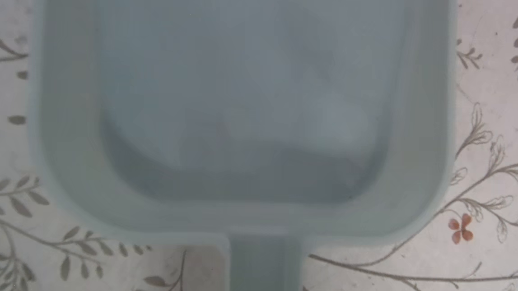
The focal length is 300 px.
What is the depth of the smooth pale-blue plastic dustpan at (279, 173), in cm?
11.0
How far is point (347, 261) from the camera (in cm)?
11.9
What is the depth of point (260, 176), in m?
0.111
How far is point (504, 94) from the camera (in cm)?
12.7
